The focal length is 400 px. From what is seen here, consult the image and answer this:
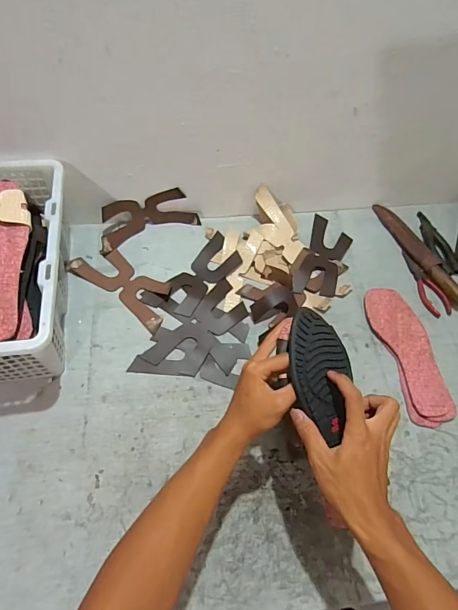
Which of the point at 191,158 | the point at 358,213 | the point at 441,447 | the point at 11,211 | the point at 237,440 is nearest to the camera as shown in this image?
the point at 237,440

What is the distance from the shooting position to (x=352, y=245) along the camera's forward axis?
834 mm

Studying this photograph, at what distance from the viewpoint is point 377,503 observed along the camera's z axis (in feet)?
1.289

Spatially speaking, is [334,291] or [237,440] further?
[334,291]

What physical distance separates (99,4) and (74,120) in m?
0.185

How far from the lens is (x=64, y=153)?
672mm

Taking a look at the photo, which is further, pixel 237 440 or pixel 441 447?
pixel 441 447

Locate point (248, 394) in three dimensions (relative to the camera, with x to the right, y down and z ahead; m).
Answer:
(0.023, 0.103, 0.462)

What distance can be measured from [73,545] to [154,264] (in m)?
0.471

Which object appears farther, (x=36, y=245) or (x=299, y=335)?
(x=36, y=245)

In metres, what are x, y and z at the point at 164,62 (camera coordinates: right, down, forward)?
(-0.091, -0.344, 0.565)

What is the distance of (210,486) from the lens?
0.414 meters

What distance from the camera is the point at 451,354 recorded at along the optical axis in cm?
71.8

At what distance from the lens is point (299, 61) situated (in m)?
0.583

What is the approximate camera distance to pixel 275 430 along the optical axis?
24.68 inches

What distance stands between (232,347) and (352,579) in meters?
0.370

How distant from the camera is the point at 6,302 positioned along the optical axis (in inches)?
20.65

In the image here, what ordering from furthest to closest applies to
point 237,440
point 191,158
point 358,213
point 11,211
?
point 358,213
point 191,158
point 11,211
point 237,440

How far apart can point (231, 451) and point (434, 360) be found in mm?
447

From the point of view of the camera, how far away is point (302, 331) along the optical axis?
477mm

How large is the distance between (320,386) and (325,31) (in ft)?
1.593

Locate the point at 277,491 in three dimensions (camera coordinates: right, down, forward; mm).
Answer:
(71, 274, 585)

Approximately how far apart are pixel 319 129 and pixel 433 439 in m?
0.550
